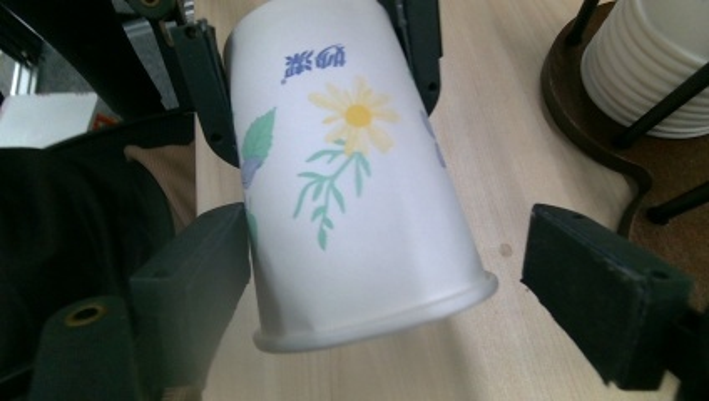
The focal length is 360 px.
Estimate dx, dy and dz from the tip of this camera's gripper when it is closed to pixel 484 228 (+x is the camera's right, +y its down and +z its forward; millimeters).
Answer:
(54, 7, 64)

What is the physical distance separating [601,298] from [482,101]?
0.499 feet

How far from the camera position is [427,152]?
8.7cm

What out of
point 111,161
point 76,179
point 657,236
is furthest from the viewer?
point 111,161

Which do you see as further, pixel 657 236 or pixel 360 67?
pixel 657 236

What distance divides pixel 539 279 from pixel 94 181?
0.325 m

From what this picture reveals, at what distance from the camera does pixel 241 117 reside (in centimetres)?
9.3

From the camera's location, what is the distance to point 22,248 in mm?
224

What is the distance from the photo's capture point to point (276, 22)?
9.3 cm

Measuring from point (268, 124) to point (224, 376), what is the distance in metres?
0.130

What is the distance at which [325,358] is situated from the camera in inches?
6.40

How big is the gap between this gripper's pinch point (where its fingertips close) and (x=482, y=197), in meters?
0.089

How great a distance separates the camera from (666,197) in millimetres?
161

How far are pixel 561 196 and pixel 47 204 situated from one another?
321 millimetres

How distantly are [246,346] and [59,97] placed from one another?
1.008 m

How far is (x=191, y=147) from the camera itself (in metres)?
0.325

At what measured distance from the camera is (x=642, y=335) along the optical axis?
6.3cm

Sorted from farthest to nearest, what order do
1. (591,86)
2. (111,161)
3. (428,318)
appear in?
1. (111,161)
2. (591,86)
3. (428,318)

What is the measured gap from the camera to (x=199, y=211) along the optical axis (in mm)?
192

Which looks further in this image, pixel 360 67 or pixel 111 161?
pixel 111 161

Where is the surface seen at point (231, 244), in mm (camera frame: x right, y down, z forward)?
(-25, 9, 74)

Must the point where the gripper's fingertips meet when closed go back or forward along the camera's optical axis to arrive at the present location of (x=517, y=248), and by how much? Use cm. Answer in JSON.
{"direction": "forward", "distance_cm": 5.9}

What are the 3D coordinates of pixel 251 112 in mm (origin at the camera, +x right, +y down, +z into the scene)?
(-25, -22, 90)

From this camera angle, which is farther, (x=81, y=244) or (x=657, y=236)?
(x=81, y=244)

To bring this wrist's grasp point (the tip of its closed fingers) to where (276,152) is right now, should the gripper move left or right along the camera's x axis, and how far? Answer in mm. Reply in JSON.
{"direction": "left", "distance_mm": 27}

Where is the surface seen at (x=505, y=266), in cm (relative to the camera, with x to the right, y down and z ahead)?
(7.1, 3.1, 16.9)

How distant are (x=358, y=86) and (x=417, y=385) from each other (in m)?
0.129
